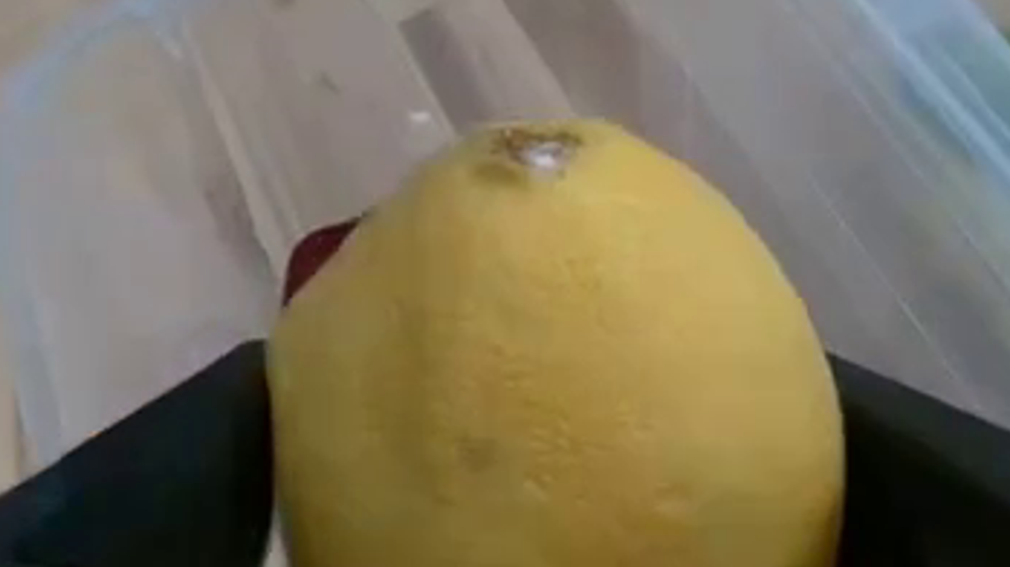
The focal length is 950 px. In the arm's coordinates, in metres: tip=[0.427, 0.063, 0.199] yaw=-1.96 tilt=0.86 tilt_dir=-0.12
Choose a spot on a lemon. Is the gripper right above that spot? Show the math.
Lemon: pixel (548, 478)
Where the gripper would land: (542, 381)
Gap right in the picture ≈ 0.006 m
Gap up in the picture ≈ -0.017 m
Picture right, in the arm's axes = (cos(yaw), sin(yaw)) = (cos(-1.96), sin(-1.96)) = (-0.379, -0.925)
Picture up, in the arm's axes = (-sin(yaw), cos(yaw)) = (0.925, -0.379)
Move = gap right · picture right + gap up · picture up = 0.006 · (-0.379, -0.925) + (-0.017) · (0.925, -0.379) = (-0.018, 0.001) m
Target = tip + move = (0.427, 0.063) + (-0.018, 0.001) = (0.409, 0.064) m
Distance to move = √((-0.018)² + 0.001²) = 0.018 m
Lined up (within 0.02 m)? 0.018 < 0.02, so yes
